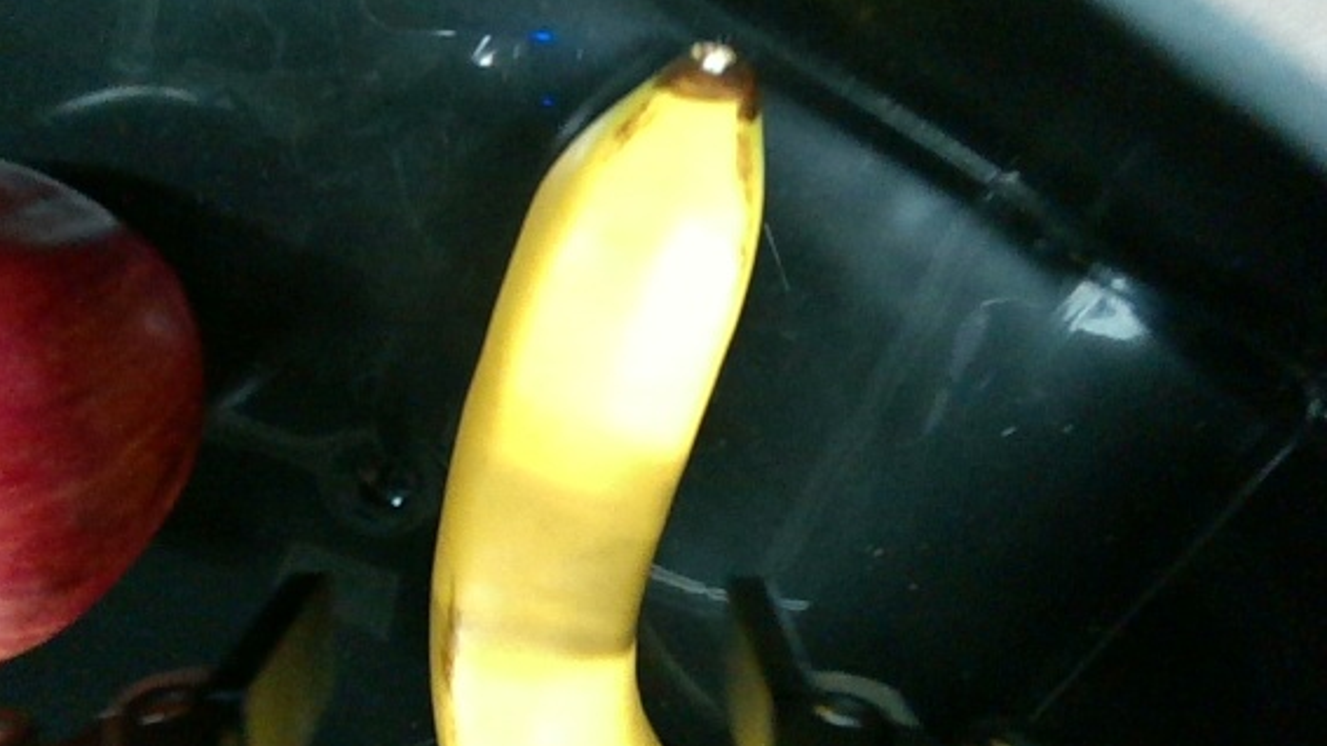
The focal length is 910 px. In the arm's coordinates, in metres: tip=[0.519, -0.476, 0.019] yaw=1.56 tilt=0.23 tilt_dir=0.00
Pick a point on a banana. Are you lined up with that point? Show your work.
Banana: pixel (620, 299)
Where the gripper would land: (527, 647)
Offset right in the picture ≈ 0.016 m
Offset up in the picture ≈ 0.072 m
Picture right, in the arm's axes = (cos(yaw), sin(yaw)) = (cos(1.56), sin(1.56)) = (0.011, 1.000)
Picture up, in the arm's axes = (-sin(yaw), cos(yaw)) = (-1.000, 0.011)
Move = offset right * picture right + offset up * picture up = 0.016 * (0.011, 1.000) + 0.072 * (-1.000, 0.011) = (-0.072, 0.017) m
Target = tip + move = (0.519, -0.476) + (-0.072, 0.017) = (0.447, -0.459) m
Distance to move = sqrt((-0.072)^2 + 0.017^2) = 0.074 m
Lined up (within 0.02 m)? 0.074 >= 0.02, so no
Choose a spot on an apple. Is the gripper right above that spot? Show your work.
Apple: pixel (17, 353)
Where the gripper would land: (527, 647)
Offset right in the picture ≈ -0.057 m
Offset up in the picture ≈ 0.072 m
Picture right, in the arm's axes = (cos(yaw), sin(yaw)) = (cos(1.56), sin(1.56)) = (0.011, 1.000)
Picture up, in the arm's axes = (-sin(yaw), cos(yaw)) = (-1.000, 0.011)
Move = offset right * picture right + offset up * picture up = -0.057 * (0.011, 1.000) + 0.072 * (-1.000, 0.011) = (-0.073, -0.056) m
Target = tip + move = (0.519, -0.476) + (-0.073, -0.056) = (0.446, -0.532) m
Distance to move = sqrt((-0.073)^2 + (-0.056)^2) = 0.092 m
Lined up (within 0.02 m)? 0.092 >= 0.02, so no
